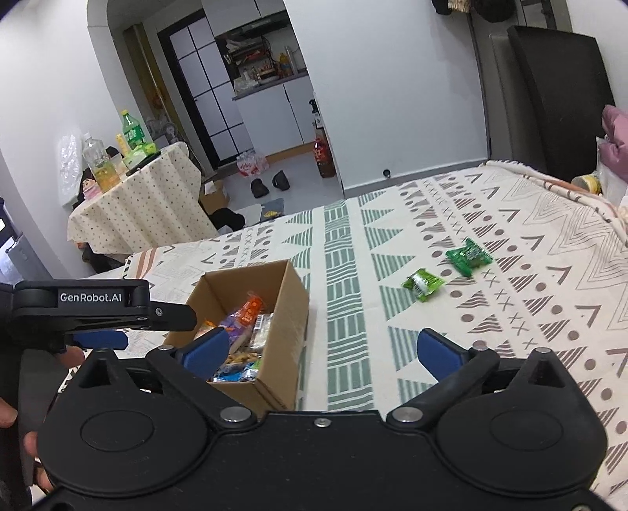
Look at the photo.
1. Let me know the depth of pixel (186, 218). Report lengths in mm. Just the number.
1009
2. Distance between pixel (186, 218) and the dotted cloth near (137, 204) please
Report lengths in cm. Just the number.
20.8
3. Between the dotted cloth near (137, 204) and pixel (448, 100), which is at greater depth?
pixel (448, 100)
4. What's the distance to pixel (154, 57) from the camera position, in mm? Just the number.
2350
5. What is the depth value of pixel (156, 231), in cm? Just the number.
90.5
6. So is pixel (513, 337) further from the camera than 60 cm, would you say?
no
